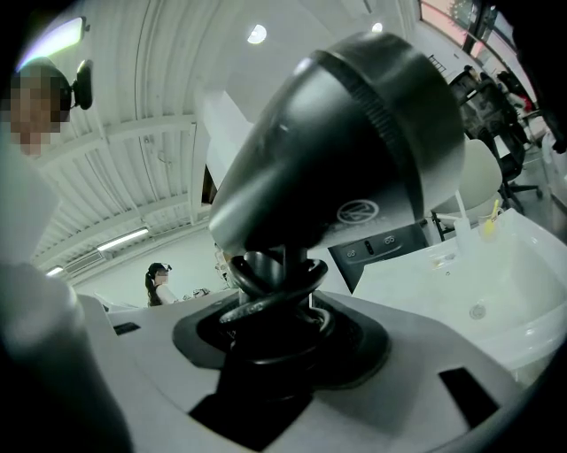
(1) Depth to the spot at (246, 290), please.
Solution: Around 0.3 feet.
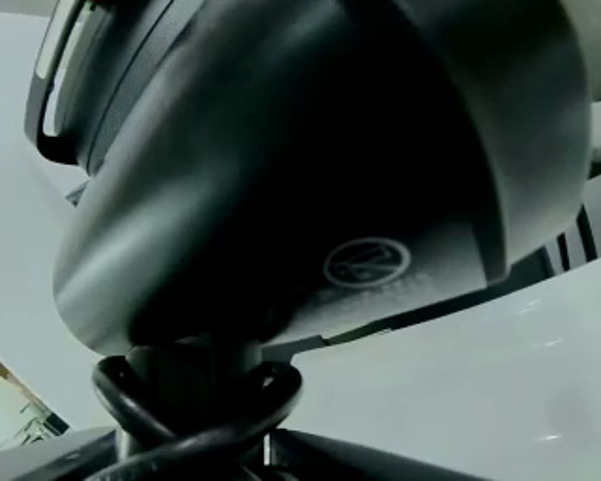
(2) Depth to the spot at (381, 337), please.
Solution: Around 1.0 feet.
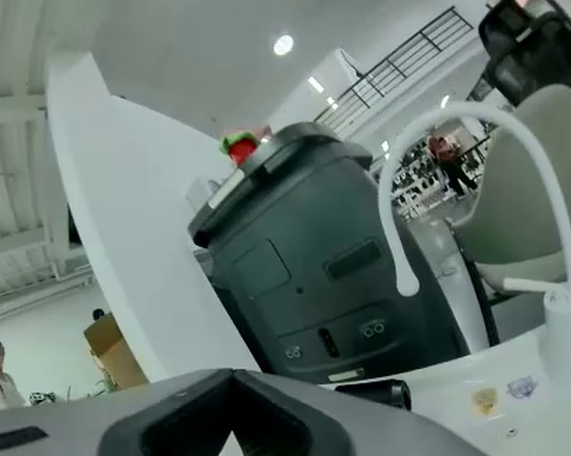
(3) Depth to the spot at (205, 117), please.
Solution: Around 16.5 feet.
